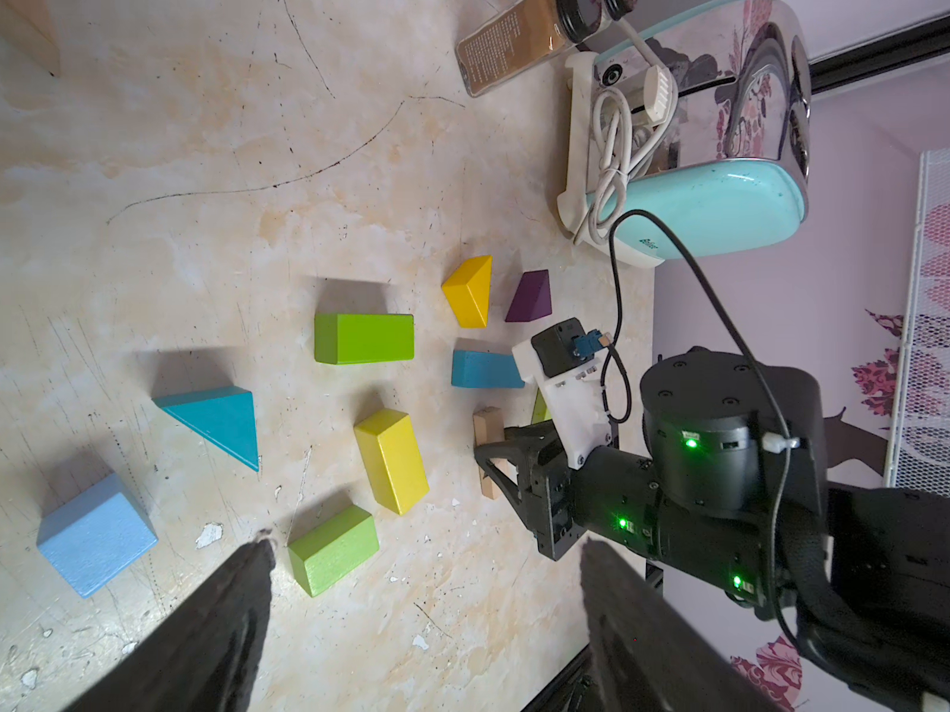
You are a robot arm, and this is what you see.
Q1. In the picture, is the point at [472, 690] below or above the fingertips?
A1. Below.

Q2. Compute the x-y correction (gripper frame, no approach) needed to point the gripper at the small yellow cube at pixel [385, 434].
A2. Left: 2.1 centimetres / down: 8.0 centimetres.

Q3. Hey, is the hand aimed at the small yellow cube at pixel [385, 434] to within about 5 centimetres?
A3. No.

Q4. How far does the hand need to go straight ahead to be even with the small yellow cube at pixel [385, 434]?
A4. ~14.5 centimetres.

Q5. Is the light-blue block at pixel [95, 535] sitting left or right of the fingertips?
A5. Left.

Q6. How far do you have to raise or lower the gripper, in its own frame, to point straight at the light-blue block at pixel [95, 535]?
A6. Down: 5.2 centimetres.

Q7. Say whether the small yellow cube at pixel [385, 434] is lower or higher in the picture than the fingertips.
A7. Higher.

